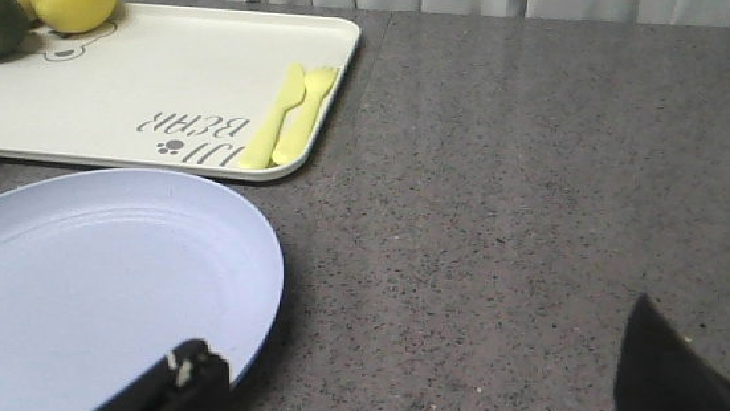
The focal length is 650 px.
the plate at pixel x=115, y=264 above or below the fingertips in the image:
above
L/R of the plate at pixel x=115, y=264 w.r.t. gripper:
left
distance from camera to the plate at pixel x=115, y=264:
399 mm
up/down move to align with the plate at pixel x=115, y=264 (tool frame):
105 mm down
